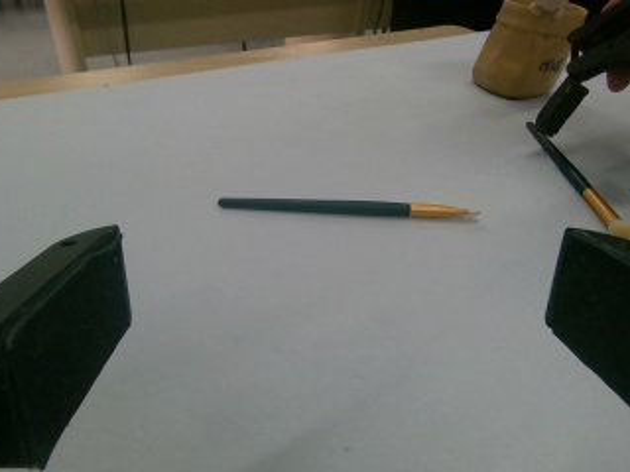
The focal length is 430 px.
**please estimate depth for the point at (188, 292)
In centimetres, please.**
roughly 19.0 centimetres

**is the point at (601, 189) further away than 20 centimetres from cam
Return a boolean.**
true

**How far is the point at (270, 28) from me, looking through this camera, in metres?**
roughly 1.639 metres

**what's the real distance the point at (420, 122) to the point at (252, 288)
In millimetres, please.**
roughly 229 millimetres

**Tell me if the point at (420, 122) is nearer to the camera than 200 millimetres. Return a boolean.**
false

